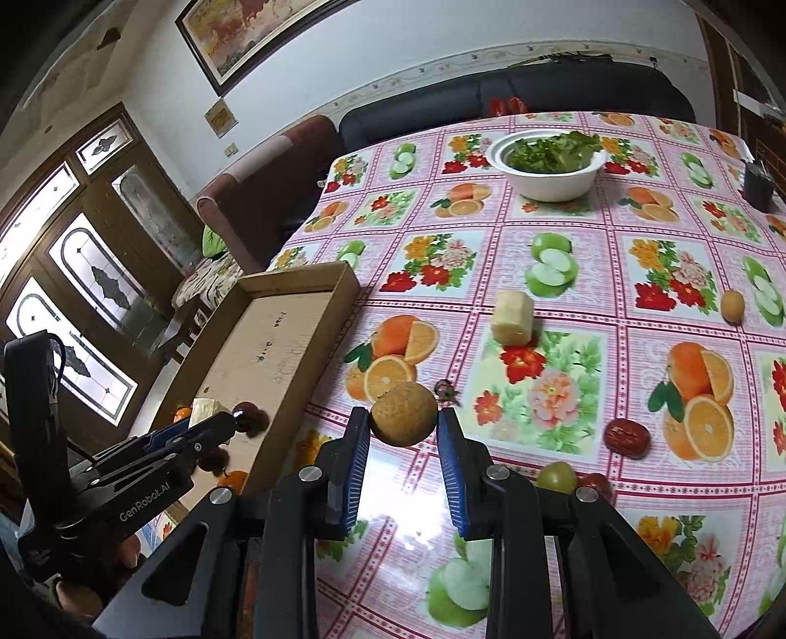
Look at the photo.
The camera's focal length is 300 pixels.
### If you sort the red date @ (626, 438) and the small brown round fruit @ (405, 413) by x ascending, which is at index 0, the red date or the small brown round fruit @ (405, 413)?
the small brown round fruit

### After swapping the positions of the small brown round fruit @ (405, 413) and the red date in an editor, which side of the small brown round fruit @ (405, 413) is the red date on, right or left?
left

